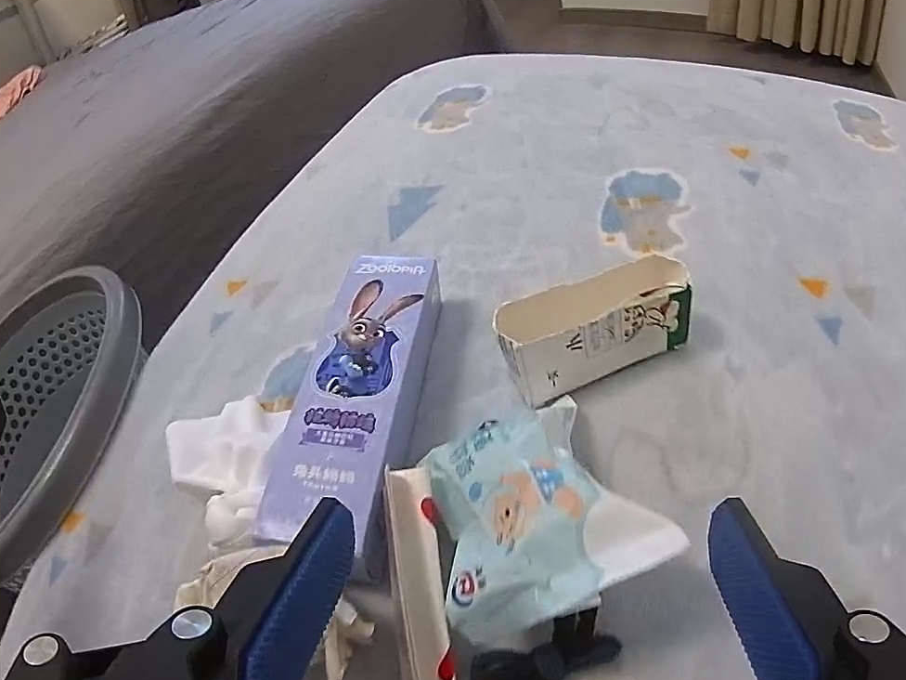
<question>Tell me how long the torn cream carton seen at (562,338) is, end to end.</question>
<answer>Maybe 0.084 m.</answer>
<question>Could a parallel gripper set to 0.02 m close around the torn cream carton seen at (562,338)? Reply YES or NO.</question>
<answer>NO.</answer>
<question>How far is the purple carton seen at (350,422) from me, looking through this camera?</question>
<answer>Looks like 0.214 m.</answer>
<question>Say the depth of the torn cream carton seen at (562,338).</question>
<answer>About 0.229 m.</answer>
